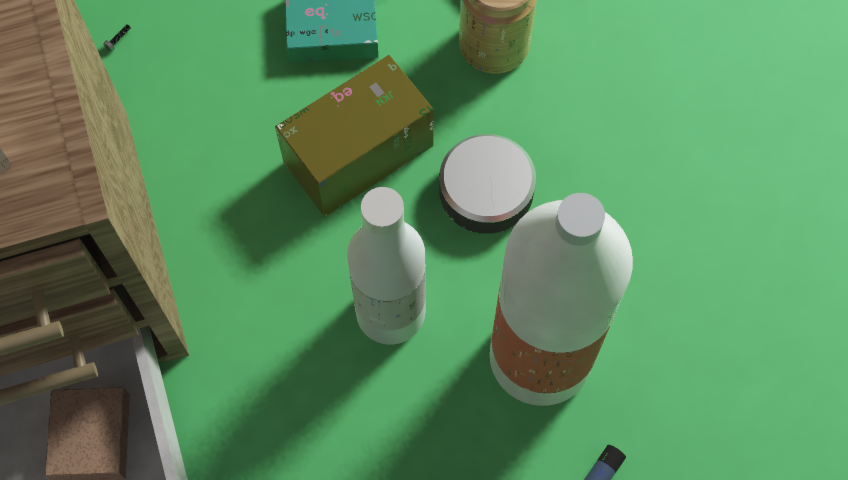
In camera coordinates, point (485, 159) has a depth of one thousand one hundred forty millimetres.
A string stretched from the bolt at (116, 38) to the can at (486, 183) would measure three hundred seventy-nine millimetres.
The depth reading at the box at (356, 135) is one thousand one hundred six millimetres.
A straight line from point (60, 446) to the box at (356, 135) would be three hundred fifty-one millimetres long.
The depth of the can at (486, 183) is one thousand one hundred thirty-two millimetres.
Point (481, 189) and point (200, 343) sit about two hundred seventy-six millimetres from each other.
